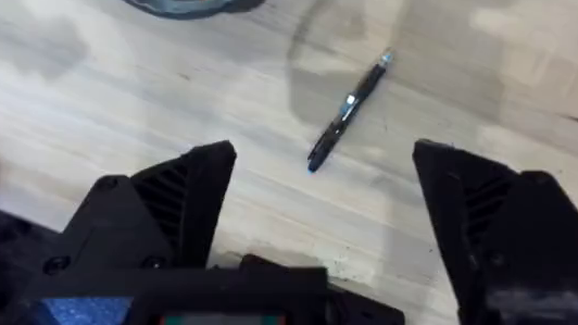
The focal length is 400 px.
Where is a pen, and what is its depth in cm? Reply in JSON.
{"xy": [336, 128], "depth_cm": 38.9}
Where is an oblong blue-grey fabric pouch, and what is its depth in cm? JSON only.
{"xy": [160, 0], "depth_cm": 29.8}
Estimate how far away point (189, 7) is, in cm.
29.4
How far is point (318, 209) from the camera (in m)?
0.426
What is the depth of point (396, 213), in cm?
42.0
